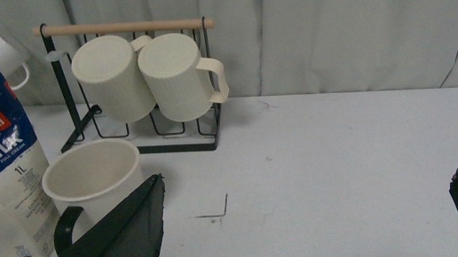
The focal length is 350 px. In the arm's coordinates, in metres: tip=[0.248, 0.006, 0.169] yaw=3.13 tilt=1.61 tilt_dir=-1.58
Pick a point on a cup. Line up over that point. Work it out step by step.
Cup: at (174, 70)
Spot straight below the gripper: below the picture
Gap right in the picture ≈ -0.120 m
Gap up in the picture ≈ 0.304 m
Picture right, in the arm's axes = (cos(yaw), sin(yaw)) = (cos(3.13), sin(3.13)) = (-1.000, 0.012)
Picture up, in the arm's axes = (-sin(yaw), cos(yaw)) = (-0.012, -1.000)
Move = gap right × picture right + gap up × picture up = -0.120 × (-1.000, 0.012) + 0.304 × (-0.012, -1.000) = (0.116, -0.305) m
Goal = tip + move = (0.248, 0.006) + (0.116, -0.305) = (0.364, -0.299) m
Length of the move = √(0.116² + (-0.305)²) = 0.326 m
Lined up before the move (within 0.02 m)? 0.326 ≥ 0.02, so no
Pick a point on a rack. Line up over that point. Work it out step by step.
Rack: at (202, 135)
Spot straight below the gripper: below the picture
Gap right in the picture ≈ -0.110 m
Gap up in the picture ≈ 0.365 m
Picture right, in the arm's axes = (cos(yaw), sin(yaw)) = (cos(3.13), sin(3.13)) = (-1.000, 0.012)
Picture up, in the arm's axes = (-sin(yaw), cos(yaw)) = (-0.012, -1.000)
Move = gap right × picture right + gap up × picture up = -0.110 × (-1.000, 0.012) + 0.365 × (-0.012, -1.000) = (0.106, -0.366) m
Goal = tip + move = (0.248, 0.006) + (0.106, -0.366) = (0.354, -0.360) m
Length of the move = √(0.106² + (-0.366)²) = 0.381 m
Lined up before the move (within 0.02 m)? 0.381 ≥ 0.02, so no
